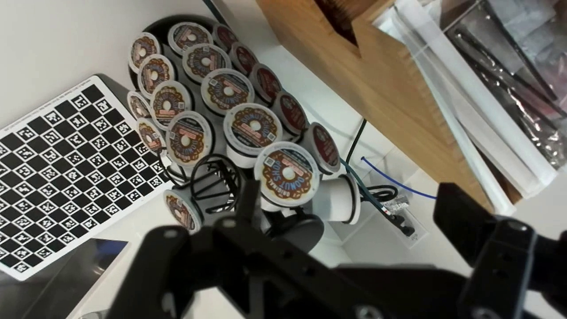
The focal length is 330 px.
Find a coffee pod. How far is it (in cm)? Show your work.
Location: (253, 129)
Endpoints: (226, 152), (270, 110)
Apparent size = √((270 − 226)² + (152 − 110)²) = 61 px
Actual size ≈ 5.4 cm
Depth = focal length × actual size / apparent size = 330 × 5.4 / 61 = 29.2 cm
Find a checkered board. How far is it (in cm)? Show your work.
Location: (81, 174)
Endpoints: (19, 120), (92, 235)
Apparent size = √((92 − 19)² + (235 − 120)²) = 136 px
Actual size ≈ 20.4 cm
Depth = focal length × actual size / apparent size = 330 × 20.4 / 136 = 49.5 cm
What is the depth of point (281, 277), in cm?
8.4
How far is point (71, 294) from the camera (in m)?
0.82
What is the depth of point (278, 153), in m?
0.24
